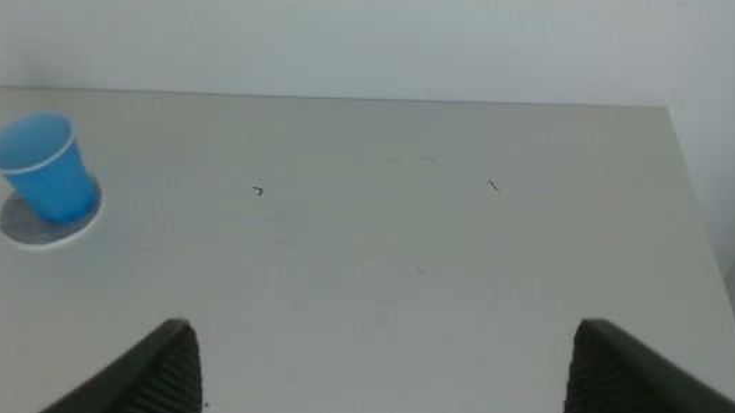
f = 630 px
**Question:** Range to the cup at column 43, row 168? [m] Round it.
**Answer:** Approximately 0.48 metres.

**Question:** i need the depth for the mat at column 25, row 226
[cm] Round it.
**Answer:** Approximately 53 centimetres.

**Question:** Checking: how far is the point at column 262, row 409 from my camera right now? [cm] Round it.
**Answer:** I'd say 42 centimetres.

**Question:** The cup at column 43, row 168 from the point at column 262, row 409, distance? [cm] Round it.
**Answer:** Somewhere around 25 centimetres.

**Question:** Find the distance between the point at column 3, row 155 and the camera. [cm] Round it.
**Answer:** Close to 49 centimetres.

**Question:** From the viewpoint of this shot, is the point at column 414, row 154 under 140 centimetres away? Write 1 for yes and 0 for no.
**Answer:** 1

